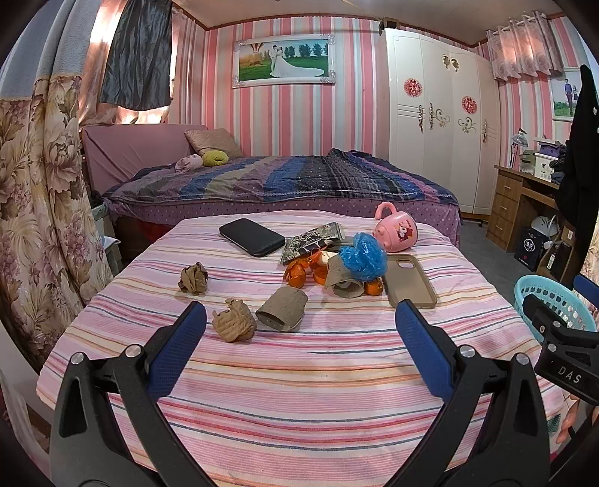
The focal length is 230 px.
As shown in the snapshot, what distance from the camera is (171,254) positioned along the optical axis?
427 mm

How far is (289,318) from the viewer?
0.855 ft

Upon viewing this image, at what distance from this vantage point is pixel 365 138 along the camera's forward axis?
2665 mm

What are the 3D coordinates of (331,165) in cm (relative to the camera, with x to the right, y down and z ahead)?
(23.1, -52.4, 160.0)

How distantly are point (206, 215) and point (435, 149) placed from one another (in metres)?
2.316

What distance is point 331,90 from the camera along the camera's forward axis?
2.457 meters

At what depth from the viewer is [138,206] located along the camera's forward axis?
42.59 inches

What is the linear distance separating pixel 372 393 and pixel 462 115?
2.867m

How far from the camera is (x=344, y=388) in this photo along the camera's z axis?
187 millimetres

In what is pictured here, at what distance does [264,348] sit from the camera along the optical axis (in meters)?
0.232

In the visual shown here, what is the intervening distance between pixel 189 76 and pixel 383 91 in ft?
7.966

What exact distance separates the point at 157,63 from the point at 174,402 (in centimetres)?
250.5

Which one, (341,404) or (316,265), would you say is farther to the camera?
(316,265)

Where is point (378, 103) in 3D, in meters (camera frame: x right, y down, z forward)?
(1.004, -1.719, 2.465)

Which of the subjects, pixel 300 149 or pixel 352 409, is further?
pixel 300 149

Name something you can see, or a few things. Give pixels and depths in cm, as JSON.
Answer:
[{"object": "crumpled paper ball", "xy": [234, 325], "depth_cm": 23.6}, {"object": "striped table", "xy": [299, 393], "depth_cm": 18.3}, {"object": "flattened cardboard tube", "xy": [282, 308], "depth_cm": 26.8}]

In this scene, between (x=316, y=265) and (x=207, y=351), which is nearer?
(x=207, y=351)

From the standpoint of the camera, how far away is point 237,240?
1.554 feet
